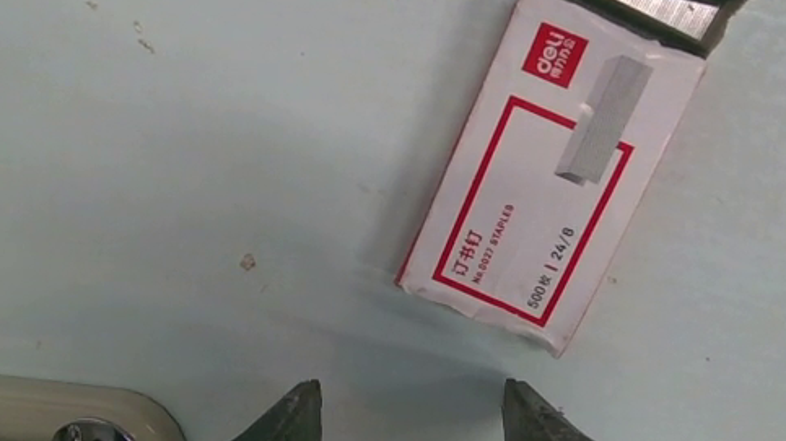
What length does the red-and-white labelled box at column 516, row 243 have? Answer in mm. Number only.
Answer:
64
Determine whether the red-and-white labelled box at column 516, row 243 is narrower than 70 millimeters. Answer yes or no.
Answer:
yes
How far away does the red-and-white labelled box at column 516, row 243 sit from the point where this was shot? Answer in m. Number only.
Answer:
0.130
